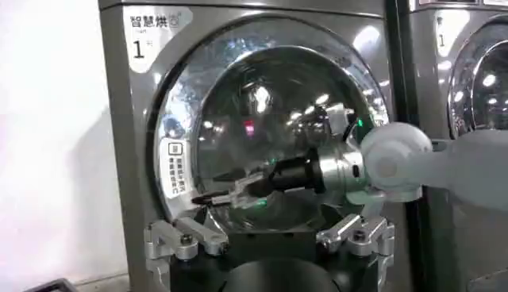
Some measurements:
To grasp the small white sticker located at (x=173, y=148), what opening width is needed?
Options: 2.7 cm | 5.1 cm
5.1 cm
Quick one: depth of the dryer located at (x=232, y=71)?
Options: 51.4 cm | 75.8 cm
51.4 cm
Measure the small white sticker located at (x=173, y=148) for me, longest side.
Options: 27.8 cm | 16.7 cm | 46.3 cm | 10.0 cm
10.0 cm
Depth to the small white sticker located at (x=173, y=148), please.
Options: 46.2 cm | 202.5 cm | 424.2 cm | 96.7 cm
46.2 cm
